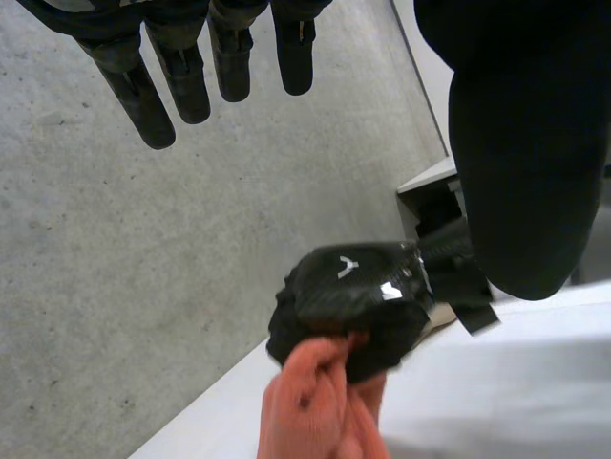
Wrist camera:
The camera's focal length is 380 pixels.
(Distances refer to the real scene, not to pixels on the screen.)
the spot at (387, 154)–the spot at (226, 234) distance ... 1.123 m
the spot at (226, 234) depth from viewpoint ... 0.887 m
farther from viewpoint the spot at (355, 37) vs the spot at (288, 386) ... The spot at (355, 37)
